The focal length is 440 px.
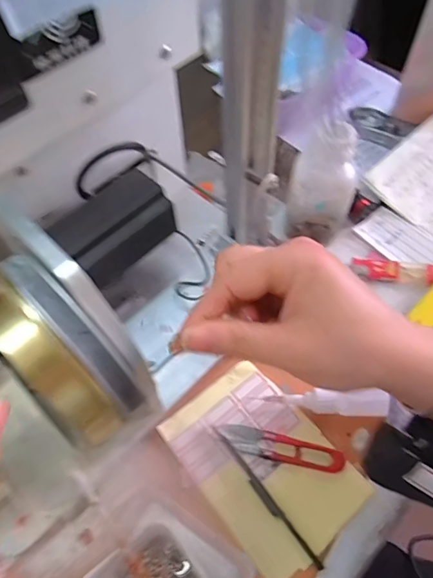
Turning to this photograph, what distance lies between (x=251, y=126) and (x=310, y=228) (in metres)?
0.19

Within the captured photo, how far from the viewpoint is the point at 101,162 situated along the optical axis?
1.190ft

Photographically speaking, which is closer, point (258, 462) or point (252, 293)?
point (252, 293)

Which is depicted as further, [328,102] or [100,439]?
[328,102]

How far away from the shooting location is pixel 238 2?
0.778 ft

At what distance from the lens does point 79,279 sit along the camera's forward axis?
8.81 inches

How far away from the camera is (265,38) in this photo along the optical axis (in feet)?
0.86

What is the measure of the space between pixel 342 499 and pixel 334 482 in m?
0.01

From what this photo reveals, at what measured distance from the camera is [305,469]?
36.0 centimetres

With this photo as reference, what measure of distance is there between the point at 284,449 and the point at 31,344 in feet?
0.76

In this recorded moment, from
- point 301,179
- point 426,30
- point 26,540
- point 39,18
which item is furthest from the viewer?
point 426,30

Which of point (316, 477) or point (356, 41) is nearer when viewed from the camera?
point (316, 477)

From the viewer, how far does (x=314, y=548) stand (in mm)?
333

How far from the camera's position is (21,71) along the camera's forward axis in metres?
0.25

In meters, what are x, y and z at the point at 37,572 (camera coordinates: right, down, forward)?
(-0.136, 0.214, 0.330)

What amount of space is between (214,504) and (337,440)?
0.12 metres

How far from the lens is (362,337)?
0.731ft

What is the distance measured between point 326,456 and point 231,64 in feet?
1.00

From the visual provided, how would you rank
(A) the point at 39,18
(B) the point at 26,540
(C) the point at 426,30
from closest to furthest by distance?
(A) the point at 39,18 < (B) the point at 26,540 < (C) the point at 426,30

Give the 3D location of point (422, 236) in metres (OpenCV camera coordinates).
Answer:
(0.226, -0.058, 0.479)

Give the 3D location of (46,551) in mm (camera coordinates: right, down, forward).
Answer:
(-133, 204, 339)

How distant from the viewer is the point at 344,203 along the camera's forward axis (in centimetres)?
43.2

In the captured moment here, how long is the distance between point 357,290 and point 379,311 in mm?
16
